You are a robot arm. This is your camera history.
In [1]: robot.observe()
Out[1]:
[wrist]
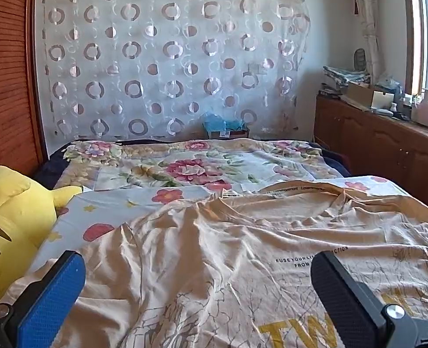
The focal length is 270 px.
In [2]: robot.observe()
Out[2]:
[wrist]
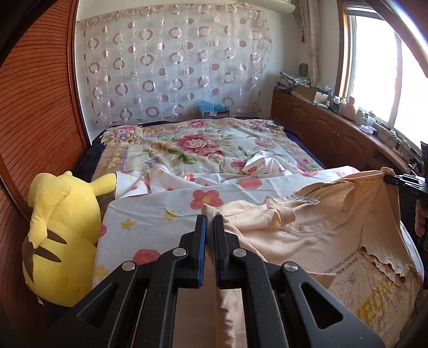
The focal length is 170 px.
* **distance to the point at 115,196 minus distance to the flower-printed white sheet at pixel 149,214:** 232 mm
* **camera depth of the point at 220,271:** 68 mm
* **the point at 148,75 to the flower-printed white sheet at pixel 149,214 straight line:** 1747 mm
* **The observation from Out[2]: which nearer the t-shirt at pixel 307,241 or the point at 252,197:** The t-shirt at pixel 307,241
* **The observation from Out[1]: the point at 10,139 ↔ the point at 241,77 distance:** 1707 mm
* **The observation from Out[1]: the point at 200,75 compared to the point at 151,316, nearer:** The point at 151,316
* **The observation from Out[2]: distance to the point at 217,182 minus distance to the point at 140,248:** 472 mm
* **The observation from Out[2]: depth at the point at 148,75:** 1422 mm
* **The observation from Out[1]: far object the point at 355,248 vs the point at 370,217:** The point at 370,217
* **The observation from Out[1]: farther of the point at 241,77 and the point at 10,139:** The point at 241,77
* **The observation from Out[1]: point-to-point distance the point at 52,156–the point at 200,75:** 1295 mm
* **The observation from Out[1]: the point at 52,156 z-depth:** 1151 mm
